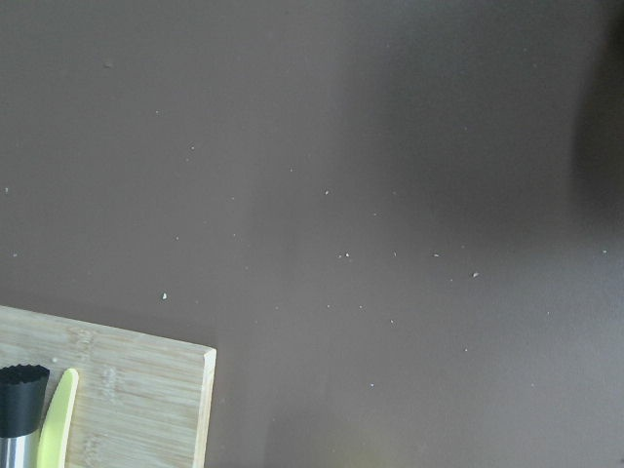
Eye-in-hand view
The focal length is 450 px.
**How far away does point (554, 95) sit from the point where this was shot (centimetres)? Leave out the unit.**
25.1

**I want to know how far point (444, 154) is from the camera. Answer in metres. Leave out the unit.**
0.263

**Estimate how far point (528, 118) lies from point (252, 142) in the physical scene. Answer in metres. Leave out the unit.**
0.164

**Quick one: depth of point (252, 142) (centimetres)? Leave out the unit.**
28.6

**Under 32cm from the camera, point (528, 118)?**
yes

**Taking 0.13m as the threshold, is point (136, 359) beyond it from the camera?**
yes

